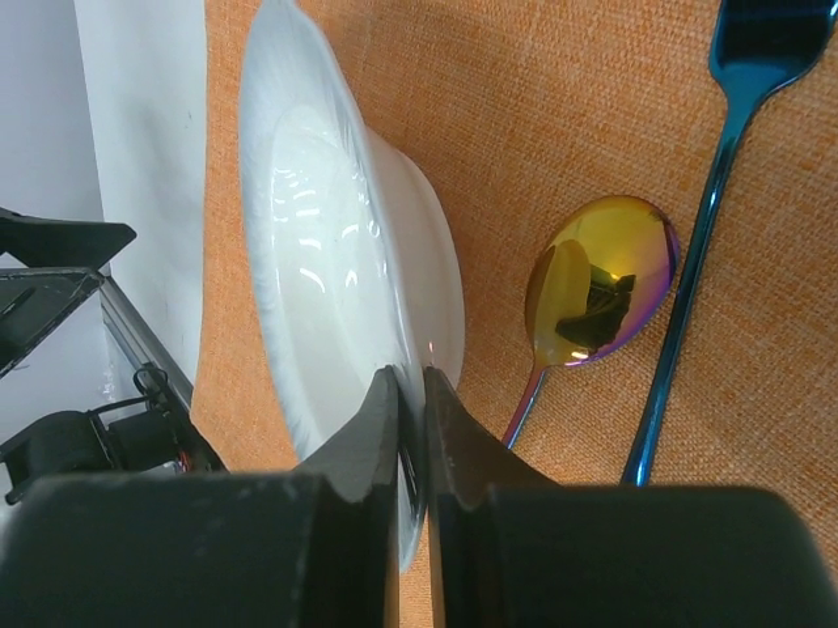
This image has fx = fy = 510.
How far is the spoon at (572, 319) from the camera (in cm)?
16.4
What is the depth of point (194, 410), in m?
0.430
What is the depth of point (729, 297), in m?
0.131
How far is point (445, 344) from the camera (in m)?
0.165
